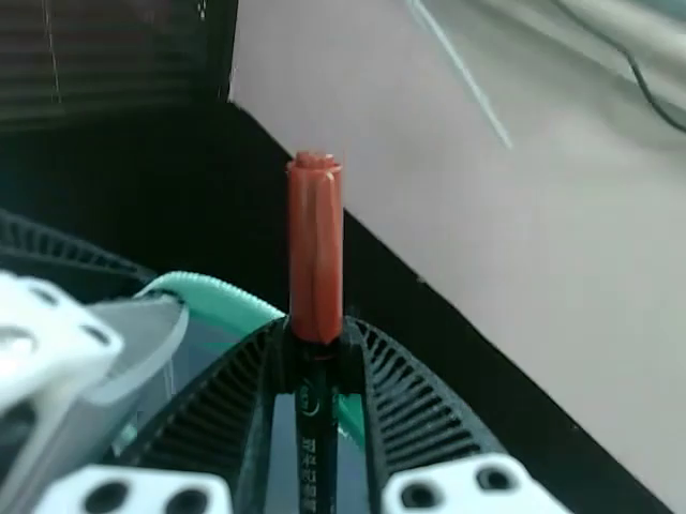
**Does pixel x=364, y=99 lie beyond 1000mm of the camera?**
nope

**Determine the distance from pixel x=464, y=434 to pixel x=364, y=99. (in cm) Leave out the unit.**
38.4

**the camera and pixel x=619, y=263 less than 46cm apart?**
yep

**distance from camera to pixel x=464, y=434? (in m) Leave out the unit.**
0.092

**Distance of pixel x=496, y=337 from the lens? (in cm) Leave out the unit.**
41.2

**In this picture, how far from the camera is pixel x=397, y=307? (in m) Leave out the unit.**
0.428

